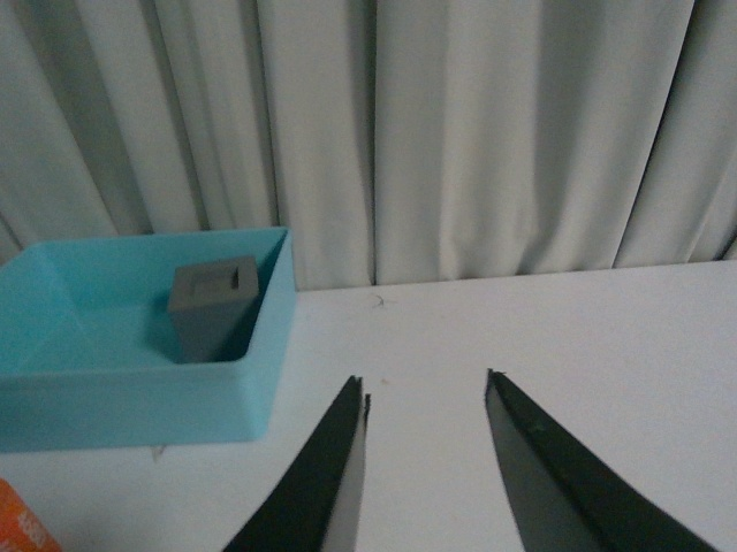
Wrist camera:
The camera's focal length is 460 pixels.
Q: Depth estimate for point x=493, y=68, please. A rough figure will do. Tell me briefly.
A: Looks like 47 cm.
Q: Need depth of point x=552, y=248 from the camera. A rough figure will do. Answer in a sentence.
A: Point x=552, y=248 sits about 60 cm away.
Q: I'd like to know which is nearer the camera: point x=403, y=239 or point x=357, y=428. Tell me briefly.
A: Looks like point x=357, y=428.
Q: How far away from the viewer does point x=435, y=286 sit? A rough figure will do. Tell me briefly.
A: Somewhere near 61 cm.
